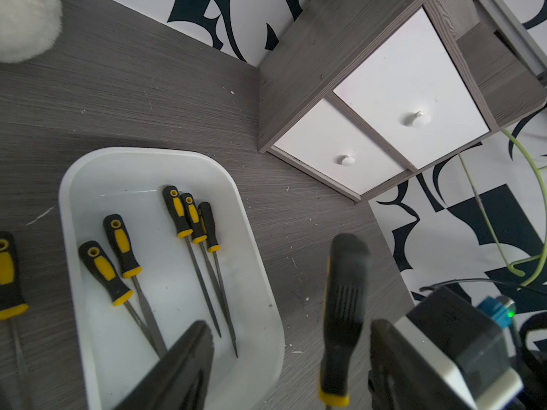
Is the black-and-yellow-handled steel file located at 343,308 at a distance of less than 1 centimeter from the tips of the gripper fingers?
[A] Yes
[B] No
[B]

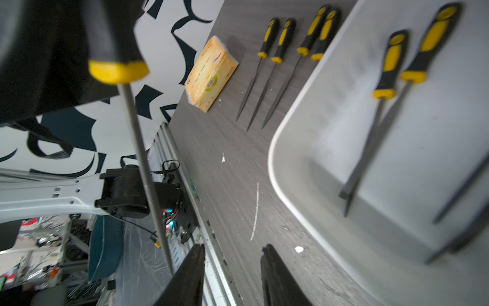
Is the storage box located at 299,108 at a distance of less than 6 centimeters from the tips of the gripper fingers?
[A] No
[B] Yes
[A]

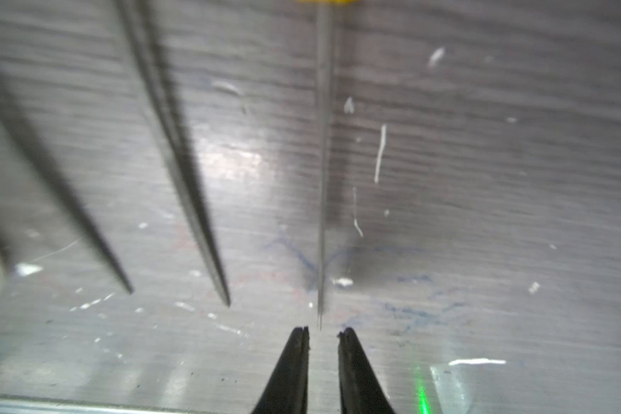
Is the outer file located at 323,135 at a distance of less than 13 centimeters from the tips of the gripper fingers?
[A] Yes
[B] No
[A]

